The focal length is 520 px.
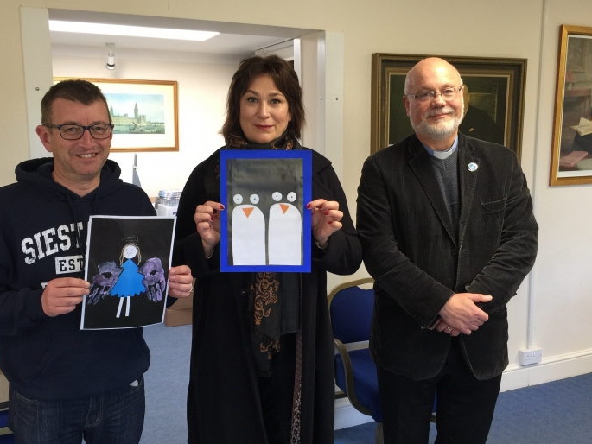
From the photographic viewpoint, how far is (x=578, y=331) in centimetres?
365

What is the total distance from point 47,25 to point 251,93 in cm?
123

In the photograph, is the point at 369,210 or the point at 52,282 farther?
the point at 369,210

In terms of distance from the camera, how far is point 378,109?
282 centimetres

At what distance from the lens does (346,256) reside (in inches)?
60.6

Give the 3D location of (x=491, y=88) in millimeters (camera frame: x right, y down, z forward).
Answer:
(1144, -782, 3069)

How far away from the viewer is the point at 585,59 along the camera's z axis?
332 centimetres

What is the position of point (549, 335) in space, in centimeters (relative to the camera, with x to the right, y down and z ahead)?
(171, 77, 354)

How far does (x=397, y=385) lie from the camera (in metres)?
1.79

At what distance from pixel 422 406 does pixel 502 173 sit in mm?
841

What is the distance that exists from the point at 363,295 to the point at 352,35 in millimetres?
1363

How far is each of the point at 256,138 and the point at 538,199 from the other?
2.46m

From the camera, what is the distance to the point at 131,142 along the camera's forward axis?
20.8 feet

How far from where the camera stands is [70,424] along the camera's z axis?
140cm

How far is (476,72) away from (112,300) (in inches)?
98.2

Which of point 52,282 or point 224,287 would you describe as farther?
point 224,287

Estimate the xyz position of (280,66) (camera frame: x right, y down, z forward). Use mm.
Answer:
(-46, -457, 1535)

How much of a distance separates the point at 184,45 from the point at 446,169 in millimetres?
4901

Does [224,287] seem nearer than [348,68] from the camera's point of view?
Yes

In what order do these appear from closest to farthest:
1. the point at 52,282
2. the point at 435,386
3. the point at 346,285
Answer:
the point at 52,282 → the point at 435,386 → the point at 346,285

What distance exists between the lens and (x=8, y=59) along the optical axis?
219cm

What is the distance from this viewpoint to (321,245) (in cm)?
150

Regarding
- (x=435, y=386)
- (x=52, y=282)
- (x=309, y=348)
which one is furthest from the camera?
(x=435, y=386)
